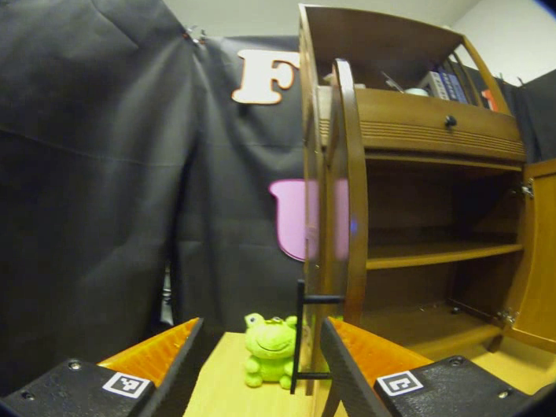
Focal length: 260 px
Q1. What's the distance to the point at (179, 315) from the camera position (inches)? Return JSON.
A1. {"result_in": 26}

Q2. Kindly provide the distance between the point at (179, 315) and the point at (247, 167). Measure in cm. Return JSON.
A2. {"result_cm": 58}

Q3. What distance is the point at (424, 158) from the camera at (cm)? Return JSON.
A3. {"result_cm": 40}

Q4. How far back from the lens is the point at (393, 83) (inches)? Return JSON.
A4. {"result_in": 24}

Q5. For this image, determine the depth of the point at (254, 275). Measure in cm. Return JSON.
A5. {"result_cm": 80}

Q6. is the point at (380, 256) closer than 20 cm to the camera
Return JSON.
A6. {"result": false}

